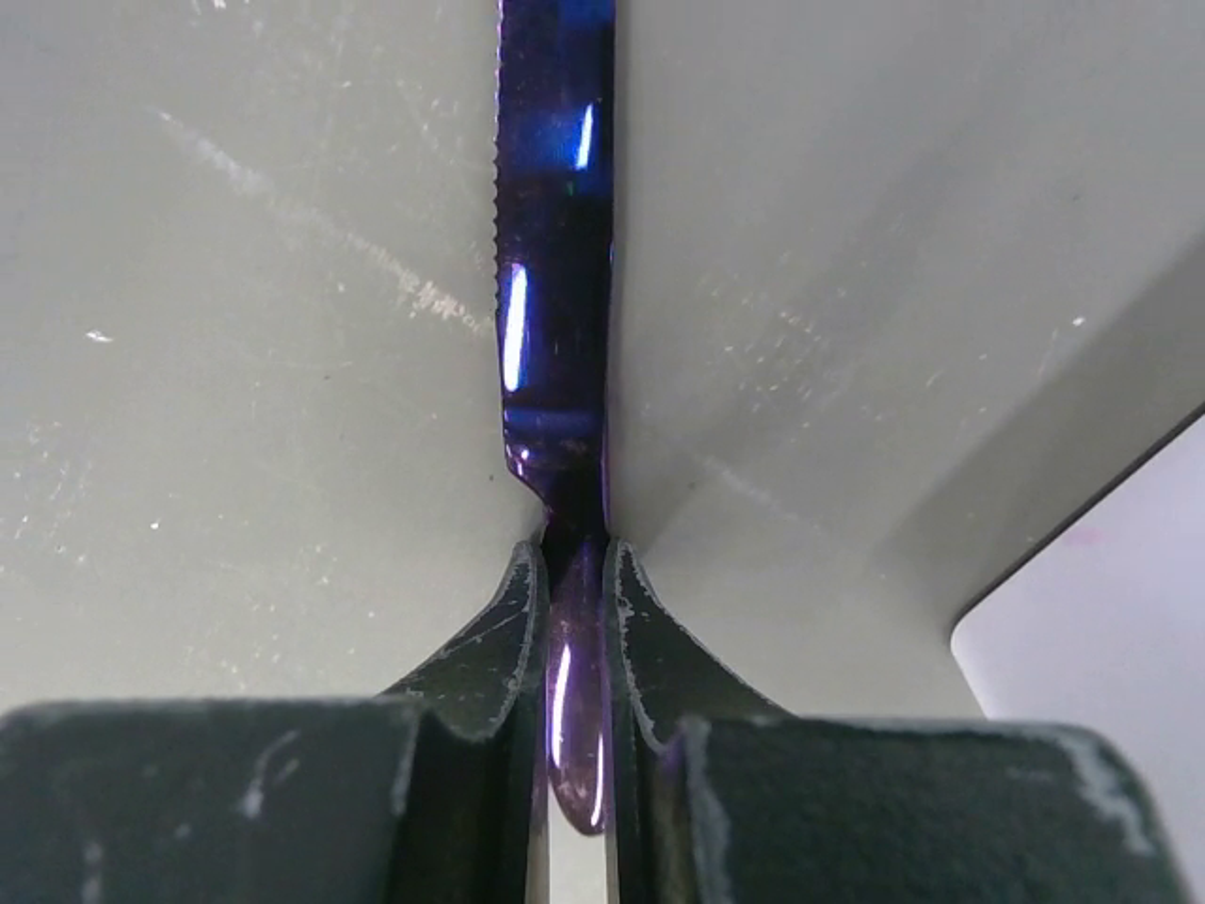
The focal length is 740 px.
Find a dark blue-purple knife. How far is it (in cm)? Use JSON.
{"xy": [554, 42], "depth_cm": 10.6}
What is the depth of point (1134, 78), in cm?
10.9
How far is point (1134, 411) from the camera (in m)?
0.133
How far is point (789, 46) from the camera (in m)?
0.108
